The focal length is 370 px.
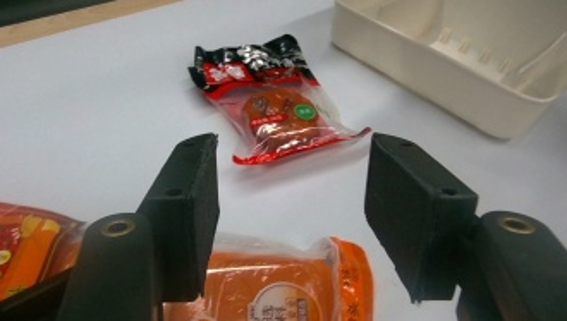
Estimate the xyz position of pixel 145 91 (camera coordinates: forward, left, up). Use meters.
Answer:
(0.319, 0.119, 0.059)

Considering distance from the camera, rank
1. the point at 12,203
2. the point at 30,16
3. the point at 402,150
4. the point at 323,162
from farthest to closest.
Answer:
1. the point at 30,16
2. the point at 323,162
3. the point at 12,203
4. the point at 402,150

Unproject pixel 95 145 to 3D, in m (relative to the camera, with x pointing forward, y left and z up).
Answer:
(0.268, 0.138, 0.011)

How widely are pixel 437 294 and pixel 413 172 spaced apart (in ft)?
0.094

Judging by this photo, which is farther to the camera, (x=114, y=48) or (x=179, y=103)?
(x=114, y=48)

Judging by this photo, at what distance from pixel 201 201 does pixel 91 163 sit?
20.5 cm

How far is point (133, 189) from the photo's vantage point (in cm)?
24.6

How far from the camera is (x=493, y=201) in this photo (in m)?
0.291

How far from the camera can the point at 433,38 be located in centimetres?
45.6

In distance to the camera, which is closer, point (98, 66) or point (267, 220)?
point (267, 220)

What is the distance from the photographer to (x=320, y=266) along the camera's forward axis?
208mm

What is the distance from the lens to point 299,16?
0.459 m

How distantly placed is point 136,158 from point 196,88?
9.7cm

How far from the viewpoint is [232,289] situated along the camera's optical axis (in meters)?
0.188

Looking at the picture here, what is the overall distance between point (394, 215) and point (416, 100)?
0.993 feet

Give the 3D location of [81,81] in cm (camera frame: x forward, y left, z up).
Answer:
(31.6, 17.3, 6.8)

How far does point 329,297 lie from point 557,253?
5.59 inches

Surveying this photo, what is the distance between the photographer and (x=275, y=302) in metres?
0.184

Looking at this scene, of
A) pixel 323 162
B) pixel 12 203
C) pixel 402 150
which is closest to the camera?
pixel 402 150

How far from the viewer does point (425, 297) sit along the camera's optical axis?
86 millimetres

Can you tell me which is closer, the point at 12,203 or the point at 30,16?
the point at 12,203

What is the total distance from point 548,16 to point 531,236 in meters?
0.406

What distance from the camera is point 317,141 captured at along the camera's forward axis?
0.945ft
